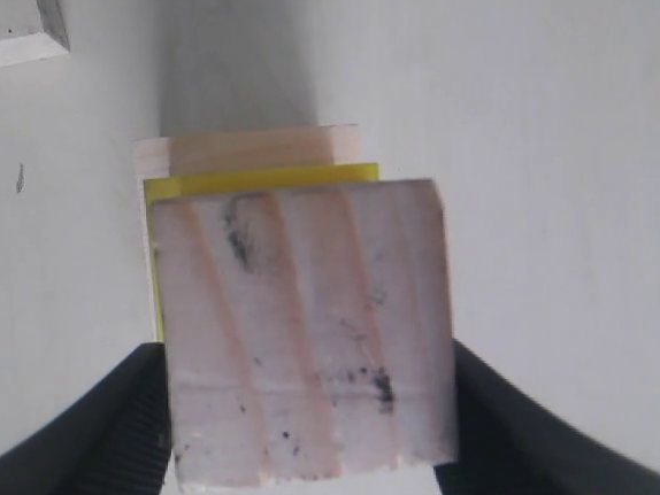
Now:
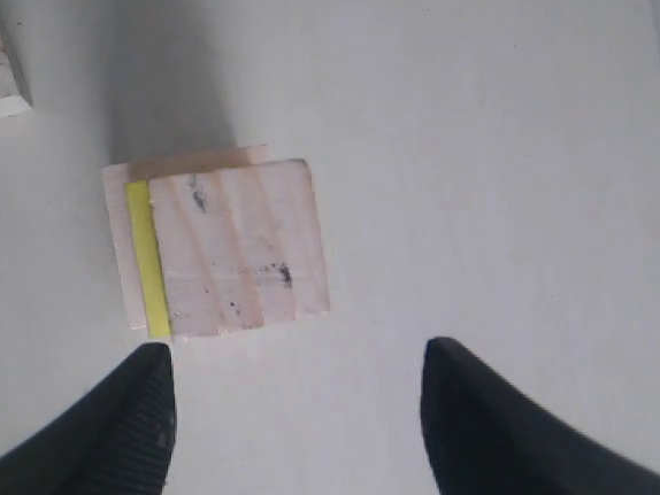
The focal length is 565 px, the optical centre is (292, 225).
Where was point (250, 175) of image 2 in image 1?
[331, 205]
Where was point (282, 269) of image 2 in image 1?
[378, 379]
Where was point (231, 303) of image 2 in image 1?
[285, 434]
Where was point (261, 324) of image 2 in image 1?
[335, 473]
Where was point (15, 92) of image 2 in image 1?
[40, 29]
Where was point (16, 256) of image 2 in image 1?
[41, 234]
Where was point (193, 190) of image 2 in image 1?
[231, 227]
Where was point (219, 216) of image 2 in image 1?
[273, 278]
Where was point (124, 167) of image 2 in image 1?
[165, 142]
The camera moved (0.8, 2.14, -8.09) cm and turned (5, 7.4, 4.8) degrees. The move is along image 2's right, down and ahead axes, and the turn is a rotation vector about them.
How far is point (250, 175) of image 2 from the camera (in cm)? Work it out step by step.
In image 1: (331, 205)
Lens distortion: small
Corrected for the turn = (331, 205) rotated by (-5, -7.4, -4.8) degrees = (258, 254)
Parallax in y = 254 - 175 = 79 px
Pixels from centre = 254 - 225 = 29 px
Depth = (focal length * move down - pixels from centre * move ahead) / parallax = (565 * 2.14 - 29 * (-8.09)) / 79 = (1209.1 - (-234.61)) / 79 = 1443.71 / 79 = 18.3 cm
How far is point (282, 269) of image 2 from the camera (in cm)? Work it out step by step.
In image 1: (378, 379)
Lens distortion: small
Corrected for the turn = (378, 379) rotated by (-5, -7.4, -4.8) degrees = (321, 426)
Parallax in y = 426 - 269 = 157 px
Pixels from centre = 426 - 225 = 201 px
Depth = (focal length * move down - pixels from centre * move ahead) / parallax = (565 * 2.14 - 201 * (-8.09)) / 157 = (1209.1 - (-1626.09)) / 157 = 2835.19 / 157 = 18.1 cm
